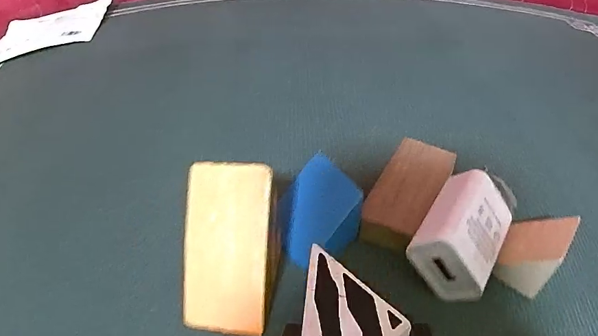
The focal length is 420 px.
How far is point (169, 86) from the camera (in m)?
0.25
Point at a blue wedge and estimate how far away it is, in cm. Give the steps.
Location: (322, 217)
Edge pixels: (286, 188), (346, 246)
Size in pixels = sqrt((346 - 286)**2 + (246 - 188)**2) = 83 px
Actual size ~ 3.3 cm
Depth = focal length * actual size / size in pixels = 420 * 3.3 / 83 = 16.7 cm
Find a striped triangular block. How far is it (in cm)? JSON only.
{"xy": [348, 334], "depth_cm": 11.0}
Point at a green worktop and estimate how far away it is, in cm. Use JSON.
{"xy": [16, 258], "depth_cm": 15.0}
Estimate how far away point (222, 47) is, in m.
0.29
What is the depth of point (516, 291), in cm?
16.4
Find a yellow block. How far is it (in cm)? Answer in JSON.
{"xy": [228, 248], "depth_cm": 13.8}
